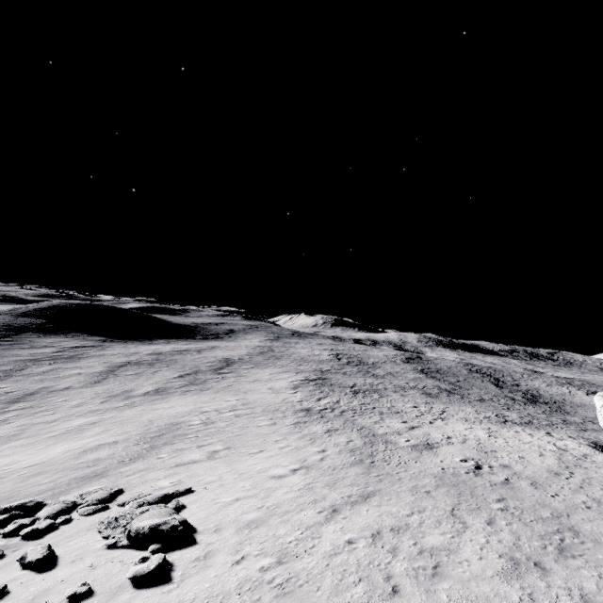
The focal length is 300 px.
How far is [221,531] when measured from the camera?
9992 millimetres

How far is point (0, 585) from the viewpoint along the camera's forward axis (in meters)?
8.13

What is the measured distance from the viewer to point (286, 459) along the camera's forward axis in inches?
681

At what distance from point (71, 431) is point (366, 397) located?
106 ft

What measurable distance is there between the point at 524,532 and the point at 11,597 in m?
14.7

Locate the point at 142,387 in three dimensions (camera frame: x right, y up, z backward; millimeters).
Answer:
(-22247, -12081, -42250)

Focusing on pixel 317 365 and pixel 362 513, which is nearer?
pixel 362 513

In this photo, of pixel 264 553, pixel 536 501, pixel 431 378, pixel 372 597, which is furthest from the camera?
pixel 431 378

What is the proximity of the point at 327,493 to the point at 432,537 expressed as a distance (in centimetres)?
453

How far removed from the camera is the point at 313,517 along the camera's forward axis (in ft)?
34.7

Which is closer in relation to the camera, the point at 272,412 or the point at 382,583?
the point at 382,583

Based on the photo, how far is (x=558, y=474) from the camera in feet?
50.3

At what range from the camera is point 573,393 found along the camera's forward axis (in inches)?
2469

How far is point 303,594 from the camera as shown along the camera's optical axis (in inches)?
278

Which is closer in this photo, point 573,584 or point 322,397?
point 573,584

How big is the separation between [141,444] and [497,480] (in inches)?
888

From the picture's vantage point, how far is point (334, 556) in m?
8.40

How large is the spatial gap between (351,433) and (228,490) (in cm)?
1190

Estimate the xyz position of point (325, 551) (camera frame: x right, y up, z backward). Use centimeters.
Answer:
(69, -716, -862)

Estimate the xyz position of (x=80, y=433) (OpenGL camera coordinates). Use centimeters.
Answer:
(-1908, -1143, -2603)

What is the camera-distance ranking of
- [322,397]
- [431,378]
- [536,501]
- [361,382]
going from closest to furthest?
[536,501]
[322,397]
[361,382]
[431,378]

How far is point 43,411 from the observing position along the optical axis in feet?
109

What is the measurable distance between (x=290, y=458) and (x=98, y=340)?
8038cm
